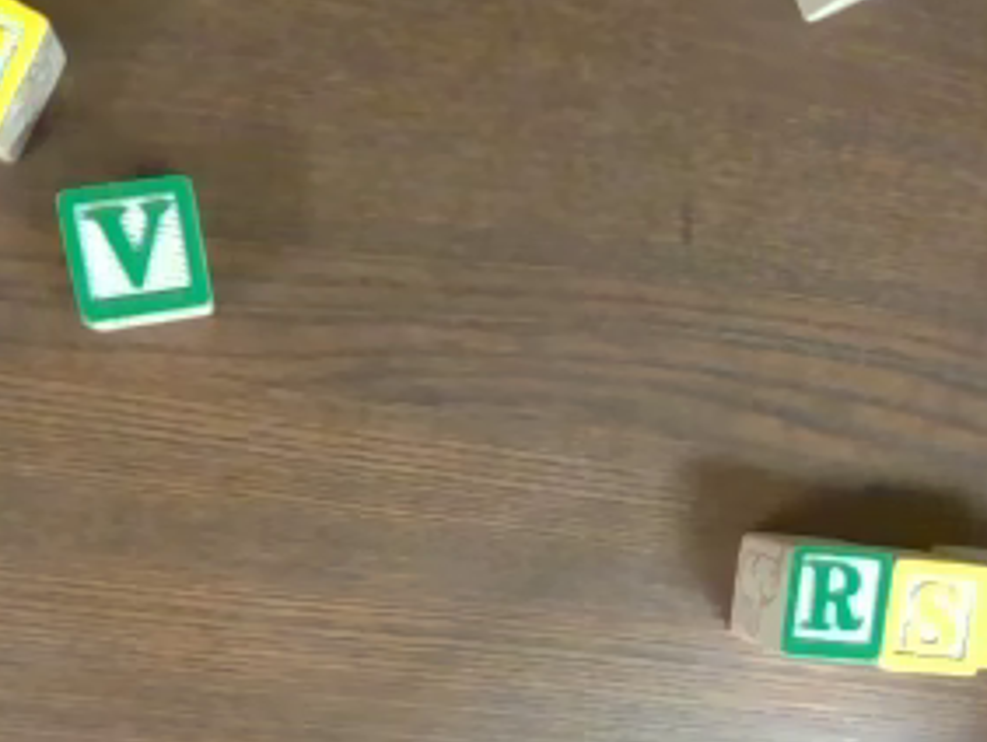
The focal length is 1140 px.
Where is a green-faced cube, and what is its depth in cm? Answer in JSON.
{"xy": [127, 218], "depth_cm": 25.7}
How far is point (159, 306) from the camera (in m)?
0.260
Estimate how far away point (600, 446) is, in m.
0.316
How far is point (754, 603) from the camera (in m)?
0.316
